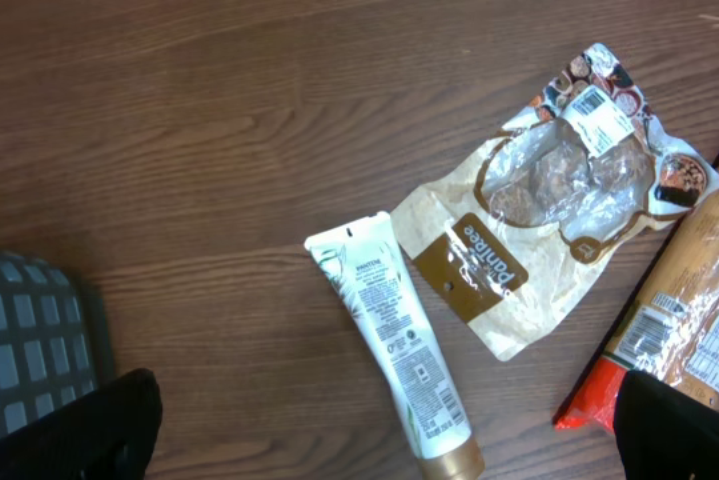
fingertips to the packet @ <510, 228> (millimeters): 264
fingertips to the tube (millimeters): 252
